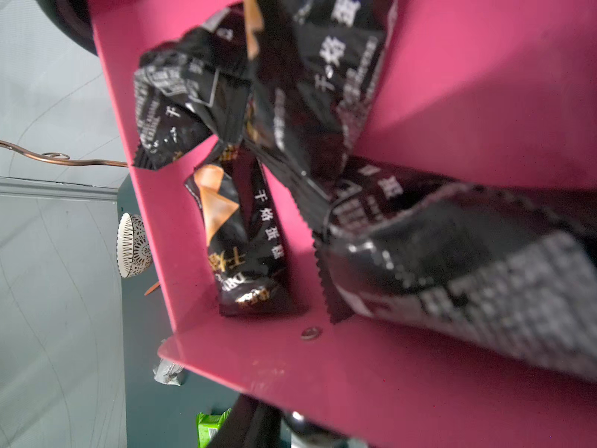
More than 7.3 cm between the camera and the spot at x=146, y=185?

Yes.

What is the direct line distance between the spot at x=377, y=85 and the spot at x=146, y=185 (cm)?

11.0 cm.

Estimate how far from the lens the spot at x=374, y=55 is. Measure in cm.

6.6 cm.

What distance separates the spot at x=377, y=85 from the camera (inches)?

2.9 in.

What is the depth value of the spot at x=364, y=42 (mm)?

65 mm.

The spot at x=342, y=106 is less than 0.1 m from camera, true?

Yes.

